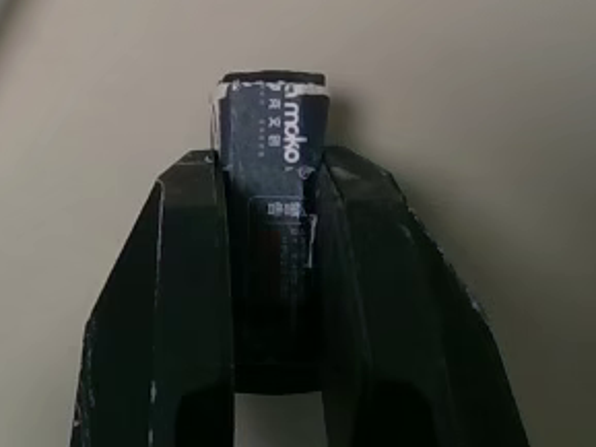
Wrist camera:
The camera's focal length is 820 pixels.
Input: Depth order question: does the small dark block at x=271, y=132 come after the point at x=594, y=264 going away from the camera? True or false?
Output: False
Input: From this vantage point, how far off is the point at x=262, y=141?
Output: 11.1 centimetres
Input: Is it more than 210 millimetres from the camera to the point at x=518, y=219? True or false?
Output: False
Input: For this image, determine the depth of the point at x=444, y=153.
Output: 13.2 centimetres
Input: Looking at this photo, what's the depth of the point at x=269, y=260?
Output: 11.2 centimetres
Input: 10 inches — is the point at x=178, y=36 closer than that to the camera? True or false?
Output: True
